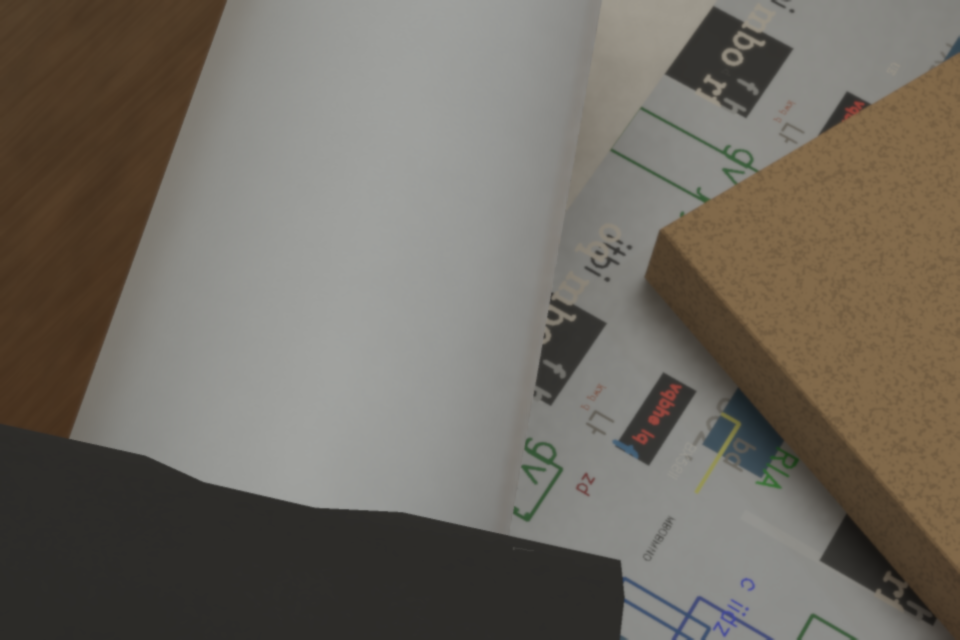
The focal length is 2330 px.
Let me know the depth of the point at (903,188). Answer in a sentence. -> I'd estimate 0.871 metres.
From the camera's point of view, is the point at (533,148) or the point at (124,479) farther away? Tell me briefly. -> The point at (533,148), I'd say.
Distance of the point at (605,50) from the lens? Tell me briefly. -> Approximately 0.935 metres.
